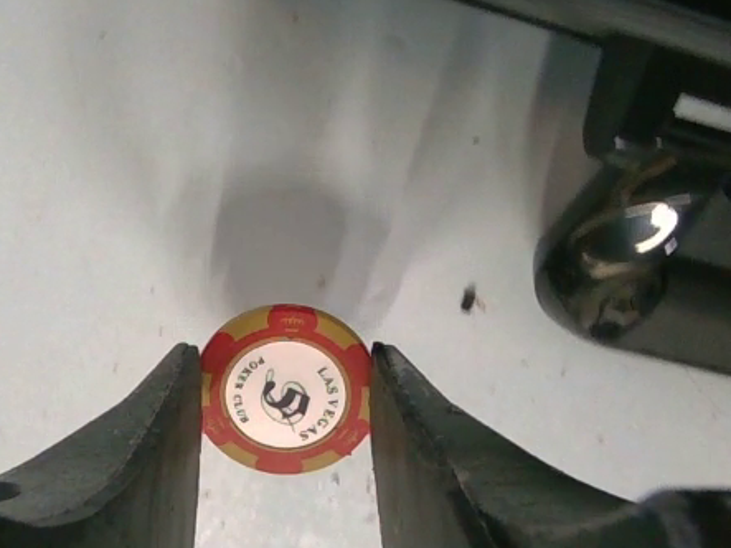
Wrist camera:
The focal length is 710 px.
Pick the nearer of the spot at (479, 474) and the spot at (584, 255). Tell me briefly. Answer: Closer: the spot at (479, 474)
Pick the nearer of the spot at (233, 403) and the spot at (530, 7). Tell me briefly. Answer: Closer: the spot at (530, 7)
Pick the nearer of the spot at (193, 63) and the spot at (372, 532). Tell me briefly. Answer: Closer: the spot at (193, 63)
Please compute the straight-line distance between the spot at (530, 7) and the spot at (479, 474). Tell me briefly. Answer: I get 7.1 centimetres.
